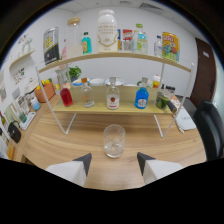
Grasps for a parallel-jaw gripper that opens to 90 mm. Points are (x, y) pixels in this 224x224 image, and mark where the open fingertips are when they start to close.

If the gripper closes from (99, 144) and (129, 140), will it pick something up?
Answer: Yes

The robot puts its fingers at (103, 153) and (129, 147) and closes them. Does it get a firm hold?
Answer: No

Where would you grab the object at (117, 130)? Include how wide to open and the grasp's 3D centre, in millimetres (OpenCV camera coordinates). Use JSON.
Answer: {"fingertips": [[100, 138], [128, 138]], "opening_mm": 83, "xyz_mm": [7, 78, 255]}

